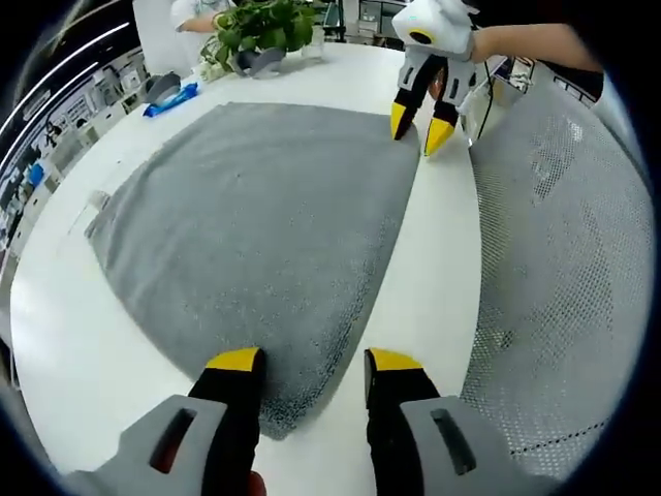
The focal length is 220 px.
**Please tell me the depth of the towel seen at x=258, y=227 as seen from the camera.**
Close to 0.167 metres.

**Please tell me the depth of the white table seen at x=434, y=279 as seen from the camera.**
Close to 0.146 metres.

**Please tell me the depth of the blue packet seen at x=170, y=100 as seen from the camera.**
Close to 0.374 metres.

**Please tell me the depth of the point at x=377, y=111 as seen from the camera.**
Close to 0.286 metres.

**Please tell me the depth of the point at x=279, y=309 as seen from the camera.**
Close to 0.135 metres.

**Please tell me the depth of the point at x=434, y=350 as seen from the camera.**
Close to 0.120 metres.

